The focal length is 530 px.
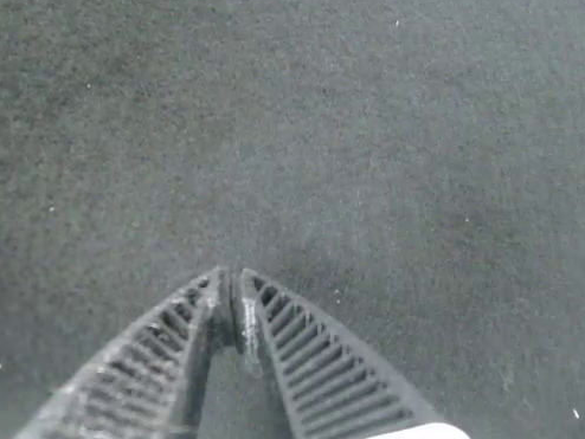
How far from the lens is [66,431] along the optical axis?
86 millimetres

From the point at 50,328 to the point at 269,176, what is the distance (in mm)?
83

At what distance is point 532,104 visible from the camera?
22.1 centimetres

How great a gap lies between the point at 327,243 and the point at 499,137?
0.281 feet

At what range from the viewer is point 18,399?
0.487ft

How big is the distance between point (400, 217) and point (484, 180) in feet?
0.129

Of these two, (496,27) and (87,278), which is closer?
(87,278)

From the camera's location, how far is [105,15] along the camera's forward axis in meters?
0.194

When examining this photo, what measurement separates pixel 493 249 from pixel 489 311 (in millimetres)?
23

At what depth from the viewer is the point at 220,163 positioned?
0.603ft

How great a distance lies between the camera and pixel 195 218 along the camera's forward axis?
17.6 cm

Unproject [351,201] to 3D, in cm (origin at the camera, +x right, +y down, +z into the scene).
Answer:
(2.1, -0.6, 19.0)

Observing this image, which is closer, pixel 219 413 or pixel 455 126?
pixel 219 413

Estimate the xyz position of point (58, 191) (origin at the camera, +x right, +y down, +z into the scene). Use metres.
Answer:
(-0.074, -0.009, 0.169)

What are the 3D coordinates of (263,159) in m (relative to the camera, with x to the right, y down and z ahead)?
(-0.010, -0.021, 0.188)

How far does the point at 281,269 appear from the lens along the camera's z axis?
17.6cm

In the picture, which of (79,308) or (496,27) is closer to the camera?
(79,308)

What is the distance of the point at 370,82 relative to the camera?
0.683ft

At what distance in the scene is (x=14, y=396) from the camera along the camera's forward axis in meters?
0.148

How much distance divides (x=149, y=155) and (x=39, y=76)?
4.6cm
